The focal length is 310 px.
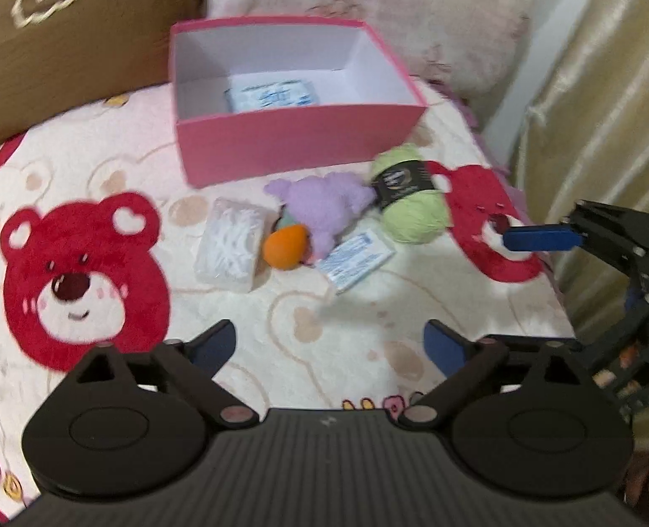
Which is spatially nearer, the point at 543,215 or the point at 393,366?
the point at 393,366

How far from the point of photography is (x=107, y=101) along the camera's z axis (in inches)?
13.29

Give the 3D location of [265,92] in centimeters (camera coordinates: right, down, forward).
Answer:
(-8.4, -24.1, 38.9)

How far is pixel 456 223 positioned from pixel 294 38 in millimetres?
368

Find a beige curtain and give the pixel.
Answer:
(595, 117)

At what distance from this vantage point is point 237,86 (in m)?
0.41

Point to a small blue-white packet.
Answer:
(355, 264)

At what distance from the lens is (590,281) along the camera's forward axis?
21.62 inches

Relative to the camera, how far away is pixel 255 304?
0.31m

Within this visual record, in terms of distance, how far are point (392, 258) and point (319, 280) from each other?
0.10 meters

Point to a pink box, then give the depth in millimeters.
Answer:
[298,130], 309 millimeters

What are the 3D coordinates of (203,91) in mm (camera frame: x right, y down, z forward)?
(-180, -254, 387)

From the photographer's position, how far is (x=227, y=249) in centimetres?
30.8

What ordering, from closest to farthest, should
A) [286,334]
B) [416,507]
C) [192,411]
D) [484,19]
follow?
[416,507], [192,411], [286,334], [484,19]

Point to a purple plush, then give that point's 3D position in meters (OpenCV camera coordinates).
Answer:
(319, 205), at (-0.006, -0.062, 0.334)

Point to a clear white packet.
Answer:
(234, 243)

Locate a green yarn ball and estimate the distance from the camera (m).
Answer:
[412, 201], 0.338 m

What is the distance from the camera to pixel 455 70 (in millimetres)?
500

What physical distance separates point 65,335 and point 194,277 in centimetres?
16.9

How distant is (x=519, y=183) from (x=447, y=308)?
20.85 inches

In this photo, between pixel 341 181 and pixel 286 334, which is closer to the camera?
pixel 286 334

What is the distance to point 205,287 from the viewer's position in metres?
0.31

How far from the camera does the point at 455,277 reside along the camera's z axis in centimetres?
38.1
